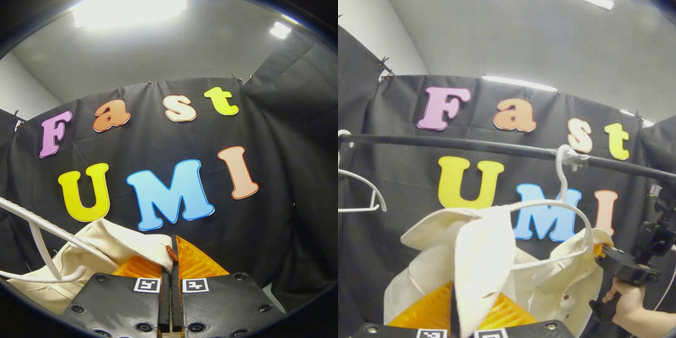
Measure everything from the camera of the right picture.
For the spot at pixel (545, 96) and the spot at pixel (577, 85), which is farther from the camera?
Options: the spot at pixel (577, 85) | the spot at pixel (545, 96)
the spot at pixel (577, 85)
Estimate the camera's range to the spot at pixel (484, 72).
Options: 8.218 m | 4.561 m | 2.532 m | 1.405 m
2.532 m
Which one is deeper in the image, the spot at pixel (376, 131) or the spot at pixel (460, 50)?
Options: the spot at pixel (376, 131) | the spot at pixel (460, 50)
the spot at pixel (460, 50)
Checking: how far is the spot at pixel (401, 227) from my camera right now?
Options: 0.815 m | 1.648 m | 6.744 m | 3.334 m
0.815 m
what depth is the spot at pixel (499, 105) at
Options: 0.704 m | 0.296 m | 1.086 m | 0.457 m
1.086 m
